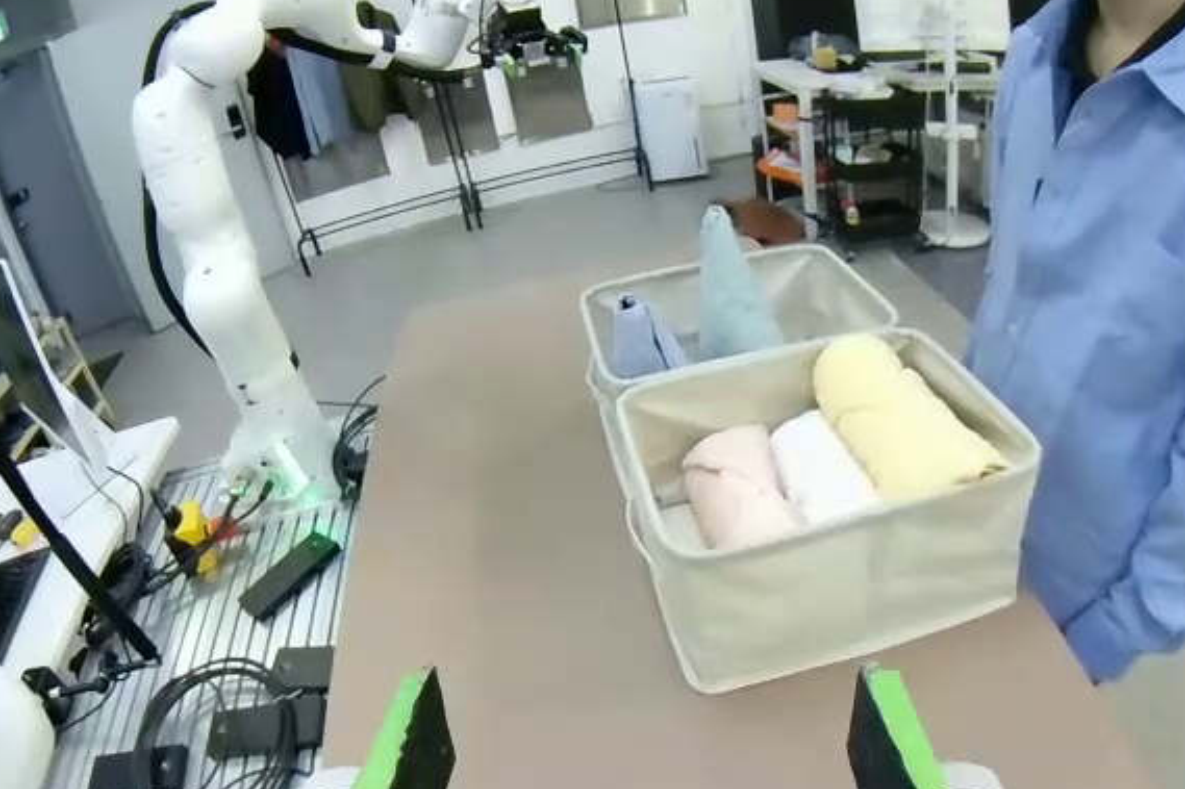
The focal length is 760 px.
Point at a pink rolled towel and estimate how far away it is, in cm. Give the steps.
Location: (740, 486)
Edges: (691, 504), (778, 475)
Apparent span = √((778 - 691)² + (504 - 475)²) = 92 px
Real span ≈ 7.9 cm
Distance = focal length × real span / apparent span = 760 × 7.9 / 92 = 65.3 cm
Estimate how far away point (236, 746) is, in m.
0.719
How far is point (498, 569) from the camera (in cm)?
69.1
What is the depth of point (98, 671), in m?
0.762
